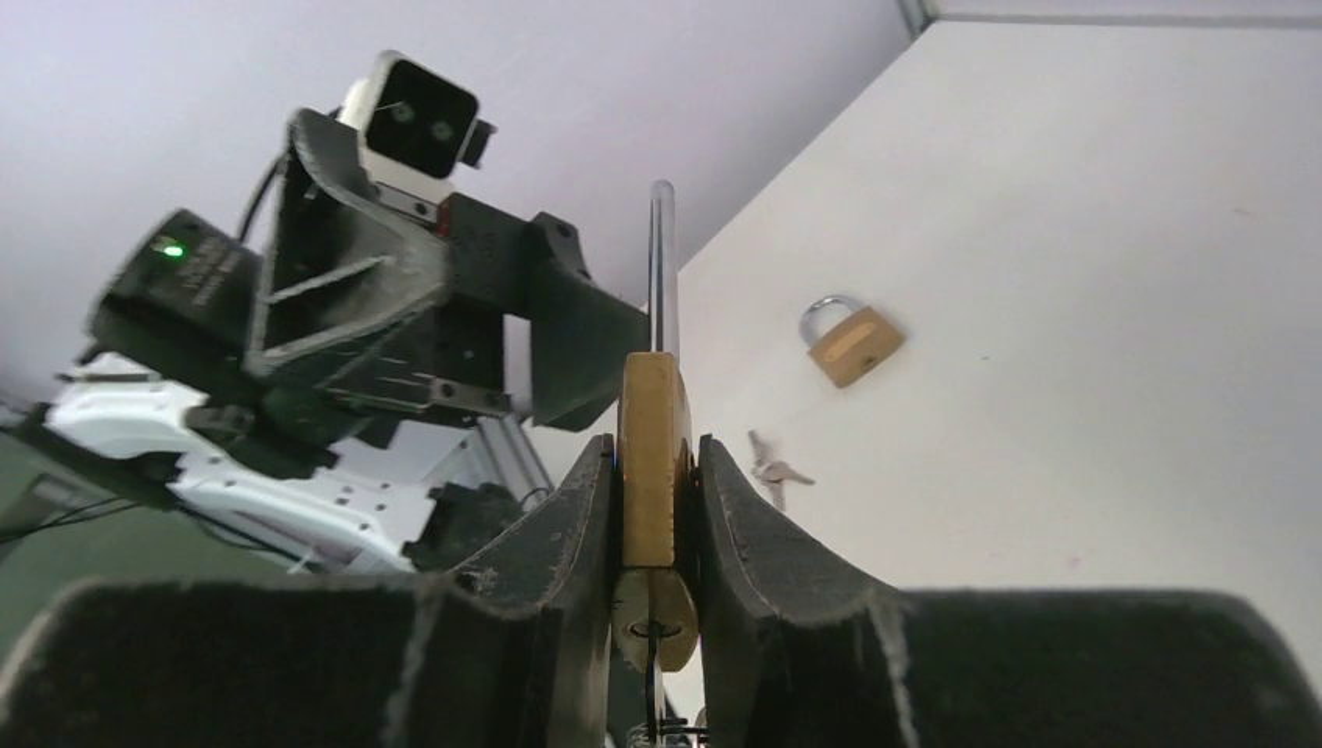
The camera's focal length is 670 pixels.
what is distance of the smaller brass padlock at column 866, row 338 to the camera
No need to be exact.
Looks like 22in.
